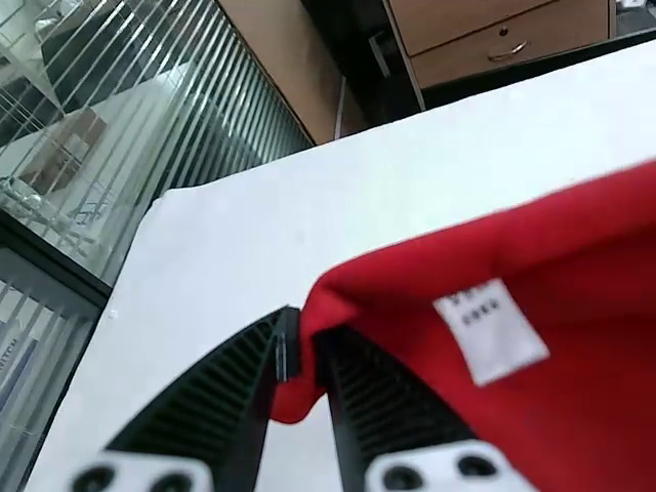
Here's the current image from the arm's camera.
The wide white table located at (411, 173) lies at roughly 0.52 metres from the camera.
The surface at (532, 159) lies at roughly 0.45 metres from the camera.
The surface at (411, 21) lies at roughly 1.45 metres from the camera.
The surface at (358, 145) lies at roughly 0.60 metres from the camera.
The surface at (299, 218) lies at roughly 0.57 metres from the camera.
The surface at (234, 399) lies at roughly 0.09 metres from the camera.
